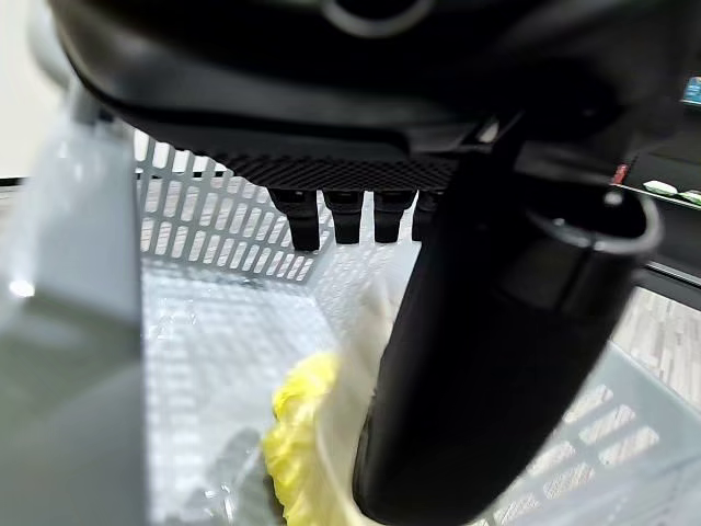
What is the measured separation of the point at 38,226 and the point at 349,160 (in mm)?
118

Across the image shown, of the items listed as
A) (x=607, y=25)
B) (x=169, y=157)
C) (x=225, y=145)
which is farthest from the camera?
(x=169, y=157)

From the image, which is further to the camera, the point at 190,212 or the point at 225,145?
the point at 190,212

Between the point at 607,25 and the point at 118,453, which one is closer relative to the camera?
the point at 607,25

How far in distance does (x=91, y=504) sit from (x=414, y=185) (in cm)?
13.8

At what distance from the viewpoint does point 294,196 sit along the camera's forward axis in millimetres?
124

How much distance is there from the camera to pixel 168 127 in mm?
55

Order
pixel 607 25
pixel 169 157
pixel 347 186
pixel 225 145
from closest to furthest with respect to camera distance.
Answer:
pixel 607 25
pixel 225 145
pixel 347 186
pixel 169 157

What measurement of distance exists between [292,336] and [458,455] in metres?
0.279

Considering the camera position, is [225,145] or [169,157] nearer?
[225,145]

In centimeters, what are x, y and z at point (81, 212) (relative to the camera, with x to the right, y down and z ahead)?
(-10.6, -2.4, 12.1)

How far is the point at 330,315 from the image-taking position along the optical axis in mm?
359

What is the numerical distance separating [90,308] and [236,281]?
232 millimetres

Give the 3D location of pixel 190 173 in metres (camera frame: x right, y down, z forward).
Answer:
(-0.141, -0.082, 0.261)

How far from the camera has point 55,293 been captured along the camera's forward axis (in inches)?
4.28

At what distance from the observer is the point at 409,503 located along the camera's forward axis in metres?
0.077

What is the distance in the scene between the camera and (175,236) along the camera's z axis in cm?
29.5

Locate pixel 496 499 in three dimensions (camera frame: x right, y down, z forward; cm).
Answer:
(2.8, 4.8, 7.2)

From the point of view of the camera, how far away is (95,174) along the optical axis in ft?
0.420

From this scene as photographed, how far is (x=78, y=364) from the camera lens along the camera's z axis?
4.22 inches

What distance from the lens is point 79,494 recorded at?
3.82 inches

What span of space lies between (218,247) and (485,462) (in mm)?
309

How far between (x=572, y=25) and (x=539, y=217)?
0.074ft
